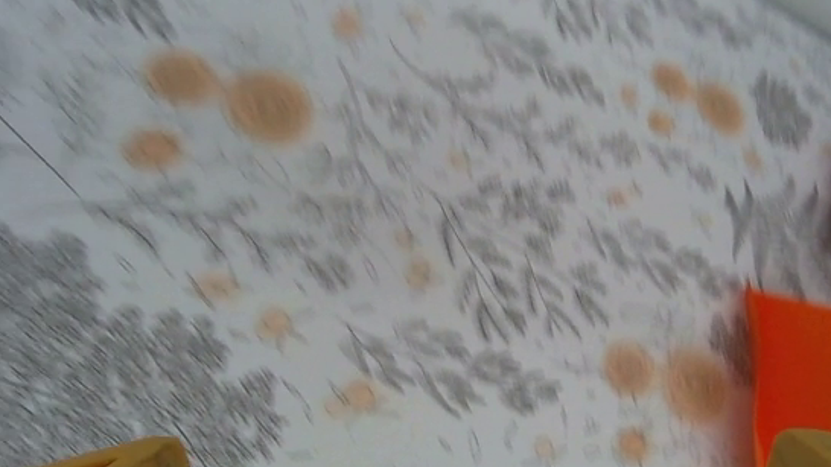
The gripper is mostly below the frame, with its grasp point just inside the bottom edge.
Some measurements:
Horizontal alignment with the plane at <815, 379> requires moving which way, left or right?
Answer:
right
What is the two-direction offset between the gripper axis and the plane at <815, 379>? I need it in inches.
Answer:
right by 6.7 inches, down by 4.7 inches
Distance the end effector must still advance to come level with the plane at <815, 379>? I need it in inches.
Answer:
6.7 inches
